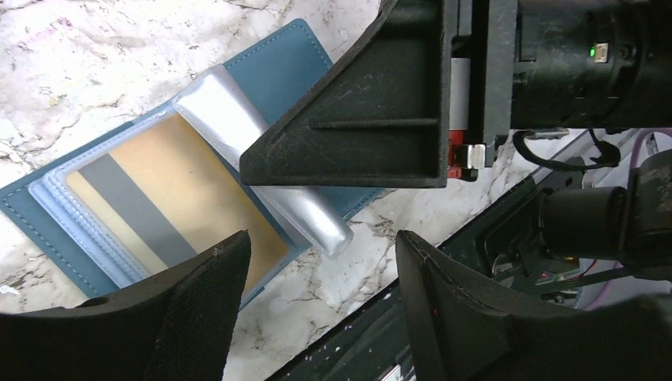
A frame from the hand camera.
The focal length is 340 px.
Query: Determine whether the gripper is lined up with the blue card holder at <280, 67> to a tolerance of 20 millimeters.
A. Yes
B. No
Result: B.
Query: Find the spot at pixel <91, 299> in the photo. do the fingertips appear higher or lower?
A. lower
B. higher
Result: B.
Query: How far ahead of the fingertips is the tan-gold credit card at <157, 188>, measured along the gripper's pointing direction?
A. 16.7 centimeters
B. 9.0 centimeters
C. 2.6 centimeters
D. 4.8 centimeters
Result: C.
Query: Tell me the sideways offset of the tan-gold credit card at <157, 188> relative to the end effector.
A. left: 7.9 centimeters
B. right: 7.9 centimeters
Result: A.
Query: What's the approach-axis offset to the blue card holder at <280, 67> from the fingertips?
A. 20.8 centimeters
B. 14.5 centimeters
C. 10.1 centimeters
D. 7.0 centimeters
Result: C.
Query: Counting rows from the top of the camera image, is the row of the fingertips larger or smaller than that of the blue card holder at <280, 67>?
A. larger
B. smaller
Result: A.
